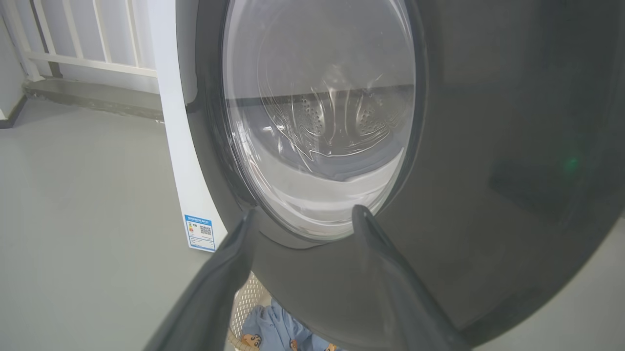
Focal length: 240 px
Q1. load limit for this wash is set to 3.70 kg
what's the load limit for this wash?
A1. the load limit is 3.70 kg.

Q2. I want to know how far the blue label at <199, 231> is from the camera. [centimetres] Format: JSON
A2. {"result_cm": 58.1}

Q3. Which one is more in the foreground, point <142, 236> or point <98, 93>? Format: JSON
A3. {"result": "point <142, 236>"}

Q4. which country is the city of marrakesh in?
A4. morocco

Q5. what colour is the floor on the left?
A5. grey

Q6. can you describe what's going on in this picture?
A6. a two-fingered gripper is in front of a front-loading washing machine, with its big round door filling much of the view. below it is a light woven-looking basket with some fabric in it, and there's a plain floor and a white railing off to the left.

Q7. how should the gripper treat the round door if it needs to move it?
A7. push the rim gently along its hinge

